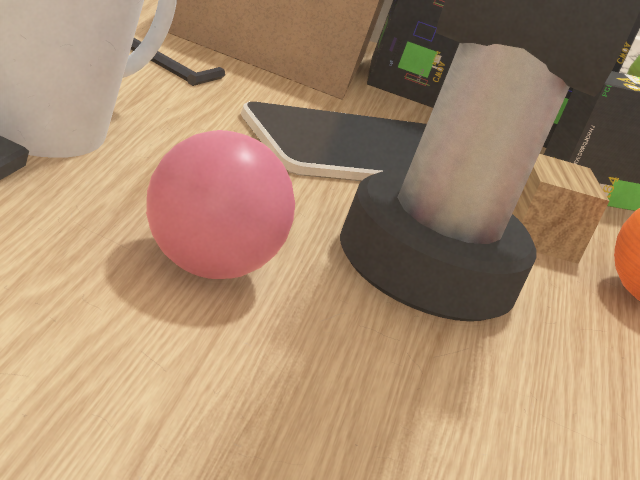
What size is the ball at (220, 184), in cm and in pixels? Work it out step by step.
Actual size ~ 6.5 cm
Edge pixels: (220, 130), (220, 278)
Size in pixels = 278 - 130 = 148 px
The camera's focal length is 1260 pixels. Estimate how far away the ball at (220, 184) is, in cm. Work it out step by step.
Depth = focal length * actual size / size in pixels = 1260 * 6.5 / 148 = 55.3 cm
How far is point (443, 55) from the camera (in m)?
0.861
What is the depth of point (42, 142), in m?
0.620
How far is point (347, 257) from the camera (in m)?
0.632
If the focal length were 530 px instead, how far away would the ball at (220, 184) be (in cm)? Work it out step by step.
Depth = focal length * actual size / size in pixels = 530 * 6.5 / 148 = 23.3 cm
